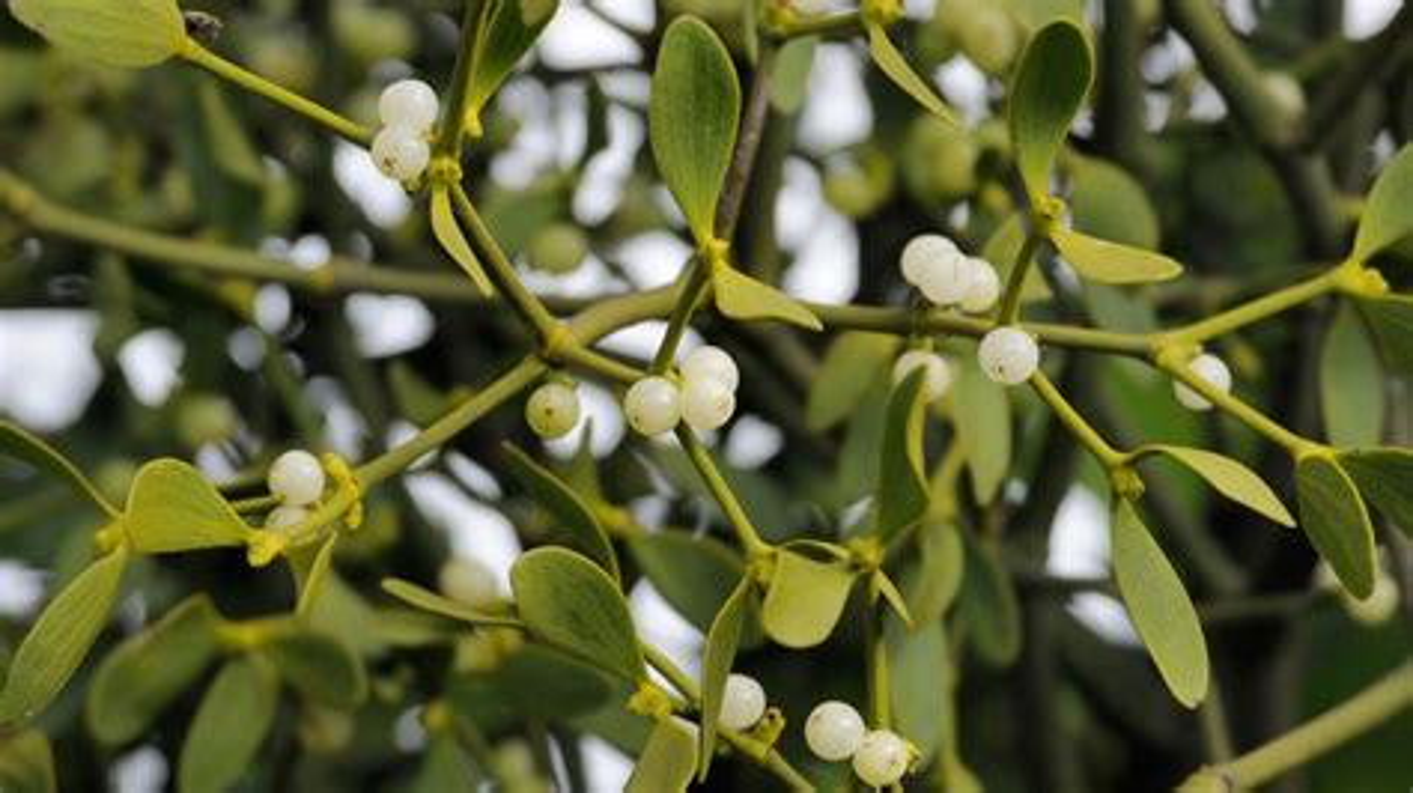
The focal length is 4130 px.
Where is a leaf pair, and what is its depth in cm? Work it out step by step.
Position in the image: (1044, 141)
Edge pixels: (1035, 34), (1110, 281)
Size in the image = sqrt((1110 - 1035)^2 + (281 - 34)^2) = 258 px
Physical size: about 4.5 cm
Distance = focal length * physical size / size in the image = 4130 * 4.5 / 258 = 72.0 cm
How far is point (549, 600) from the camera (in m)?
0.715
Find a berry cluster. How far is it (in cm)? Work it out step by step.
Position in the image: (687, 397)
Edge pixels: (630, 418), (737, 374)
Size in the image = sqrt((737 - 630)^2 + (418 - 374)^2) = 116 px
Physical size: about 2.1 cm
Distance = focal length * physical size / size in the image = 4130 * 2.1 / 116 = 74.8 cm
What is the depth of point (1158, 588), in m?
0.736
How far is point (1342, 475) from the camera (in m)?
0.722
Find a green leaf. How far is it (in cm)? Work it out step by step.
Position in the image: (693, 120)
Edge pixels: (690, 19), (699, 242)
Size in the image = sqrt((699 - 690)^2 + (242 - 19)^2) = 223 px
Physical size: about 3.9 cm
Distance = focal length * physical size / size in the image = 4130 * 3.9 / 223 = 72.2 cm
